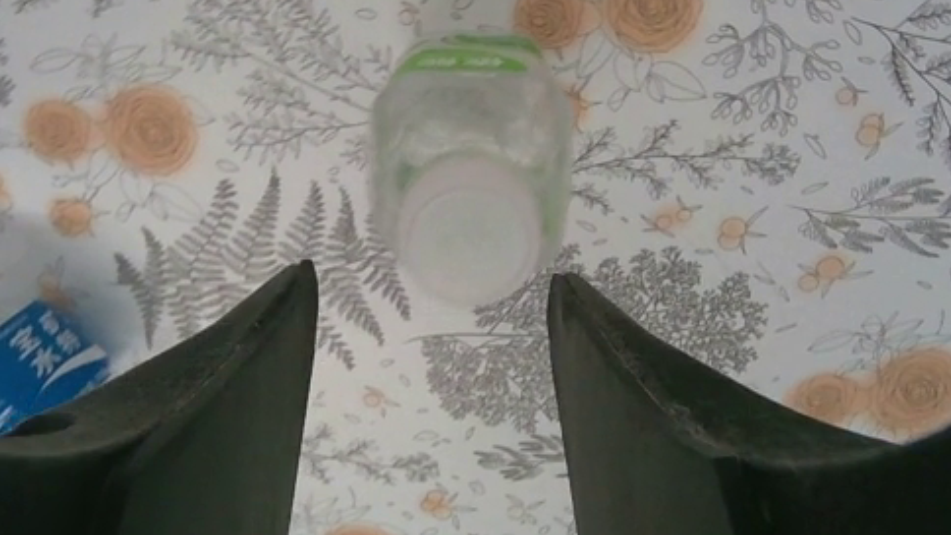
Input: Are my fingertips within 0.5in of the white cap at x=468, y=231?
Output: No
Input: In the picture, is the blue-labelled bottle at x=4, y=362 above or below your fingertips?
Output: The blue-labelled bottle at x=4, y=362 appears below the fingertips in the picture.
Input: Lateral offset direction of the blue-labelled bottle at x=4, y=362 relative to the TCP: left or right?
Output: Confirmed: left.
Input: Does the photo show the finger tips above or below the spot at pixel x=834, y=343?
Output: In the photo, the finger tips are above the spot at pixel x=834, y=343.
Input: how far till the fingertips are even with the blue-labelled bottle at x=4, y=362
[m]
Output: Around 0.061m to go.
